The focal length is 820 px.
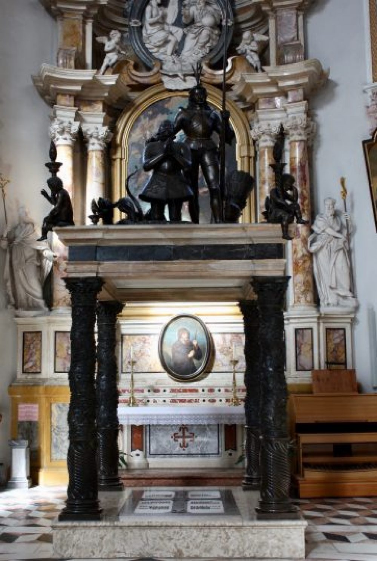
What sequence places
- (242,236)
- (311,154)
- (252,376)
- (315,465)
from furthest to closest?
1. (311,154)
2. (315,465)
3. (252,376)
4. (242,236)

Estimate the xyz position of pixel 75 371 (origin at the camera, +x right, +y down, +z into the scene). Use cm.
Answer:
(-123, 99, 886)

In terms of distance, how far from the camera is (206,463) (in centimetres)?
1413

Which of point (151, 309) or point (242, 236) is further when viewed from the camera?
point (151, 309)

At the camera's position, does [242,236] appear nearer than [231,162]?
Yes

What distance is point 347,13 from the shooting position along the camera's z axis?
15.4m

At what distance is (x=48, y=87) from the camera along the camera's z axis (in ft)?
49.7

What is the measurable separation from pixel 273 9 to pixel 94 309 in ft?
28.9

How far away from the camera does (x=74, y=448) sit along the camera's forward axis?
8719mm

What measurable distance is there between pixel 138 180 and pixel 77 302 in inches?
272

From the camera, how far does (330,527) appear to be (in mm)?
9984

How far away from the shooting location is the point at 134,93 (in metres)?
16.0

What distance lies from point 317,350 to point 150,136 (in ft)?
17.1

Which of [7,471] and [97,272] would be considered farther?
[7,471]

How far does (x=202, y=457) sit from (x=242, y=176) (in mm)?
6463

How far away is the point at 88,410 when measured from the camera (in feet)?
28.8

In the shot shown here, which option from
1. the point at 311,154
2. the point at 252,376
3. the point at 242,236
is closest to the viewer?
the point at 242,236

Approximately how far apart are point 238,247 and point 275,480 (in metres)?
2.51

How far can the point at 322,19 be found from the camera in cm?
1555

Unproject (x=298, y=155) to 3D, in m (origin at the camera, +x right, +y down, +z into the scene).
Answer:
(1.99, -2.26, 14.80)

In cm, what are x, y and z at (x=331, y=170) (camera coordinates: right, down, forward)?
(264, -204, 1506)

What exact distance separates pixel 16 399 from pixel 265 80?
731 cm

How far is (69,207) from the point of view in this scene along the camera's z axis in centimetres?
927
